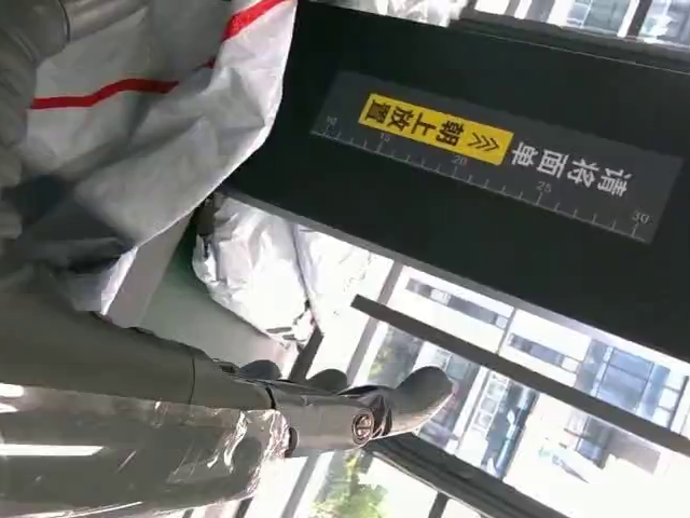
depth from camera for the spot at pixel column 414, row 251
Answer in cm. 27.6 centimeters
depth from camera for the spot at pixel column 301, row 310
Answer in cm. 54.9 centimeters
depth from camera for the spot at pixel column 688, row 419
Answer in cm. 219.4 centimeters
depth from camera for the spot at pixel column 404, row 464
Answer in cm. 213.5 centimeters
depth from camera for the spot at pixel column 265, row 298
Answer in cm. 46.5 centimeters
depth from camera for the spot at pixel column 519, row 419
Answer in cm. 225.0 centimeters
